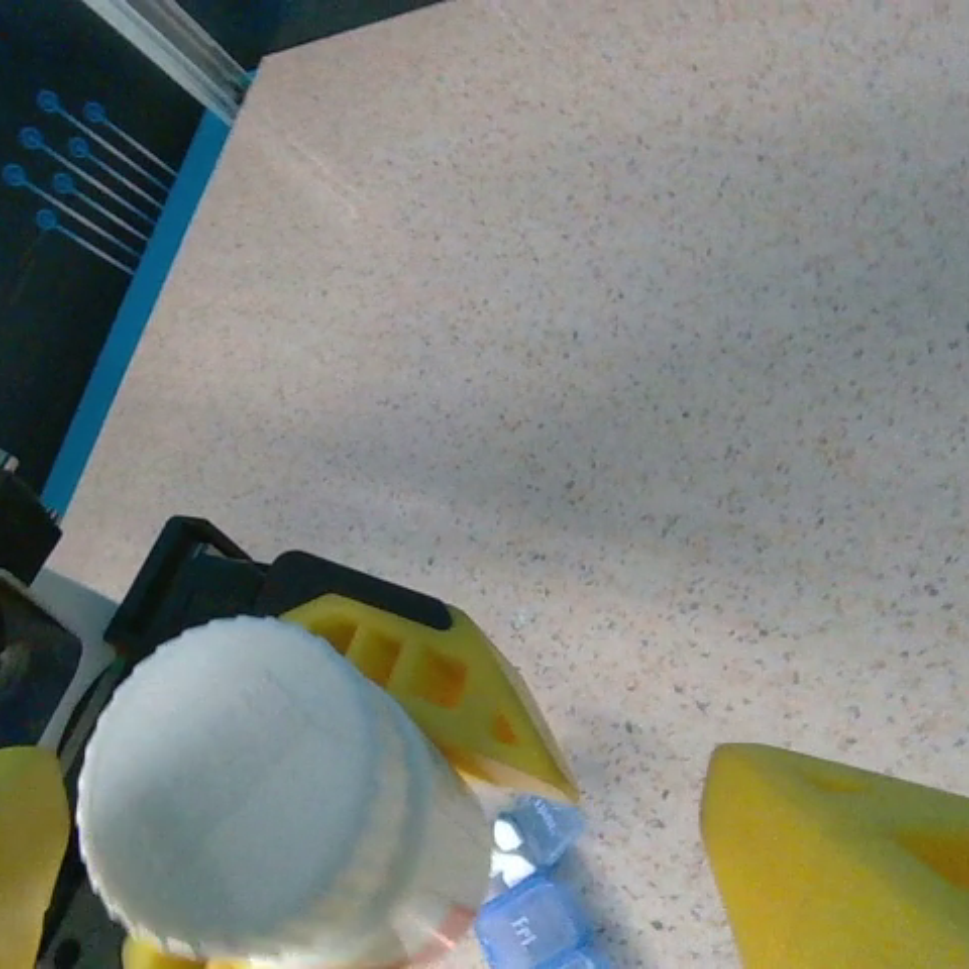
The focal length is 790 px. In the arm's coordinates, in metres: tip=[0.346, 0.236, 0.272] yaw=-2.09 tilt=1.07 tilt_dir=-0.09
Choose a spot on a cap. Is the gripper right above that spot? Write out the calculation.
Cap: pixel (251, 784)
Going straight down, the gripper lands at: (382, 786)
Gap right in the picture ≈ -0.010 m
Gap up in the picture ≈ 0.000 m
Picture right, in the arm's axes = (cos(yaw), sin(yaw)) = (cos(-2.09), sin(-2.09)) = (-0.496, -0.868)
Picture up, in the arm's axes = (-sin(yaw), cos(yaw)) = (0.868, -0.496)
Move = gap right · picture right + gap up · picture up = -0.010 · (-0.496, -0.868) + 0.000 · (0.868, -0.496) = (0.005, 0.009) m
New position = tip + move = (0.346, 0.236) + (0.005, 0.009) = (0.351, 0.245) m
Distance to move = √(0.005² + 0.009²) = 0.010 m
Lined up (within 0.02 m)? 0.010 < 0.02, so yes
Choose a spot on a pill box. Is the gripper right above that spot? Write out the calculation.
Pill box: pixel (533, 921)
Going straight down, the gripper lands at: (382, 786)
Gap right in the picture ≈ -0.106 m (measured parallel to the ground, though from here the point appears right of the landing spot)
Gap up in the picture ≈ -0.024 m
Picture right, in the arm's axes = (cos(yaw), sin(yaw)) = (cos(-2.09), sin(-2.09)) = (-0.496, -0.868)
Picture up, in the arm's axes = (-sin(yaw), cos(yaw)) = (0.868, -0.496)
Move = gap right · picture right + gap up · picture up = -0.106 · (-0.496, -0.868) + (-0.024) · (0.868, -0.496) = (0.032, 0.104) m
New position = tip + move = (0.346, 0.236) + (0.032, 0.104) = (0.378, 0.340) m
Distance to move = √(0.032² + 0.104²) = 0.109 m
Lined up (within 0.02 m)? 0.109 ≥ 0.02, so no
